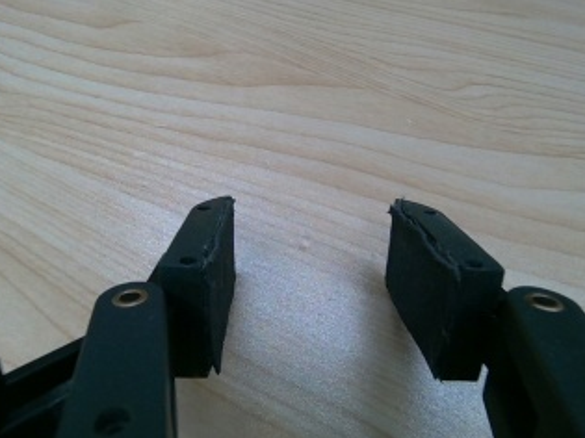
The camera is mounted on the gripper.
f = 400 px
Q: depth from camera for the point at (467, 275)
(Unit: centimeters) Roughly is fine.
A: Around 7 cm.
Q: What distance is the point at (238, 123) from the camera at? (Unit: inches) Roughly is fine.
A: Around 6 in.
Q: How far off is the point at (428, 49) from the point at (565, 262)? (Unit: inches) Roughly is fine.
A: Around 4 in.
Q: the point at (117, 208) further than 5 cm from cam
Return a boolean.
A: True
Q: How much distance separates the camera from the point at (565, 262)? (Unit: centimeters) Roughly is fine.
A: Around 12 cm.
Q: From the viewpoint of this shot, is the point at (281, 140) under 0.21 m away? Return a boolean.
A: True
